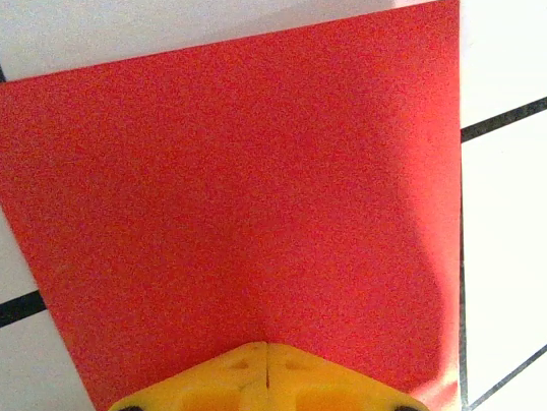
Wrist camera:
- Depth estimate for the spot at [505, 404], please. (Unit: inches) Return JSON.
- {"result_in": 6.3}
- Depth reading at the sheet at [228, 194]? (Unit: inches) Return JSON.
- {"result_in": 3.1}
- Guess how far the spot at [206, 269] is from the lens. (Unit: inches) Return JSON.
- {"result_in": 3.1}
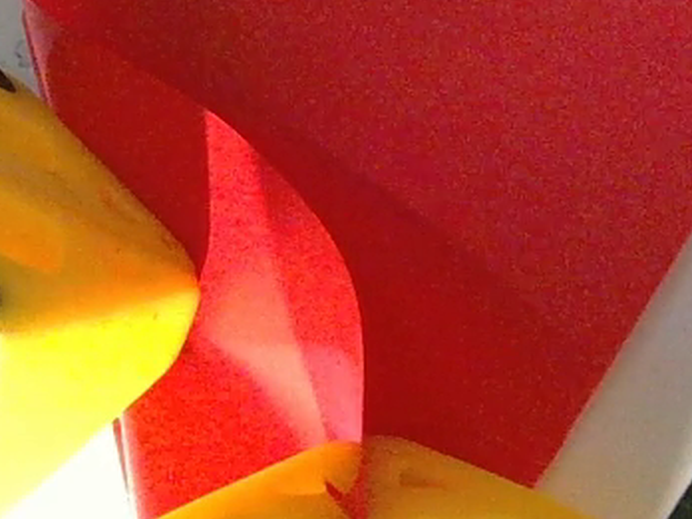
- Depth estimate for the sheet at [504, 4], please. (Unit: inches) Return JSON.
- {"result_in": 3.3}
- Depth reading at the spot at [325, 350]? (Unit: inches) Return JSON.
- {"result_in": 3.8}
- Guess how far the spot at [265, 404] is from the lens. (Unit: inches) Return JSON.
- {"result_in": 4.0}
